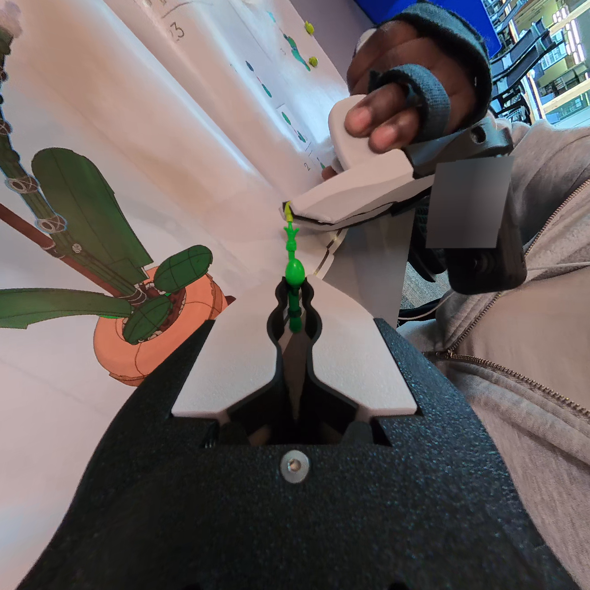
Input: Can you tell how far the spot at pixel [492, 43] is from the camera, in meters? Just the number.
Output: 0.371
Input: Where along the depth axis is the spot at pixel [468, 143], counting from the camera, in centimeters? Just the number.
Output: 11.5
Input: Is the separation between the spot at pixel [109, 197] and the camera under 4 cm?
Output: no
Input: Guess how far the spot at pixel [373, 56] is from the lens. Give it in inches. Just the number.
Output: 5.5
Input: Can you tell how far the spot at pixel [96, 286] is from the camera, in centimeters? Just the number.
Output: 9.4
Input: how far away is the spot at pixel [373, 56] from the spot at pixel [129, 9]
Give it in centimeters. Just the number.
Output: 12.8
